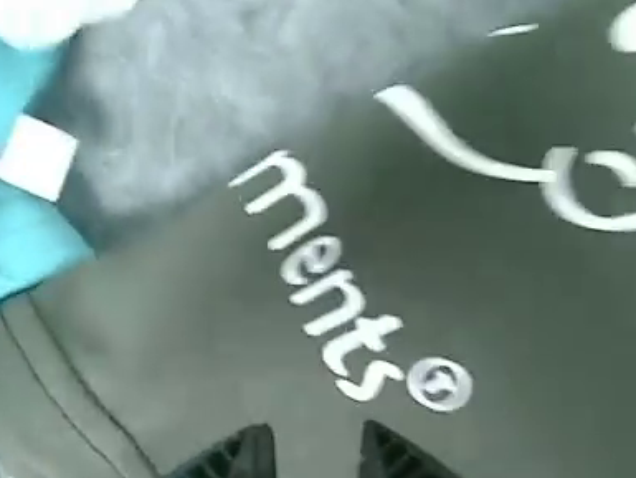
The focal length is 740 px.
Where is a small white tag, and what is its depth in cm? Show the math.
Pixel: (42, 154)
Endpoints: (21, 188), (49, 126)
Apparent size = √((49 - 21)² + (188 - 126)²) = 68 px
Actual size ≈ 1.4 cm
Depth = focal length · actual size / apparent size = 740 · 1.4 / 68 = 15.2 cm
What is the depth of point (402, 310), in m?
0.162
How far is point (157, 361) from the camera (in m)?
0.168
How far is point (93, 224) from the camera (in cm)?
17.5
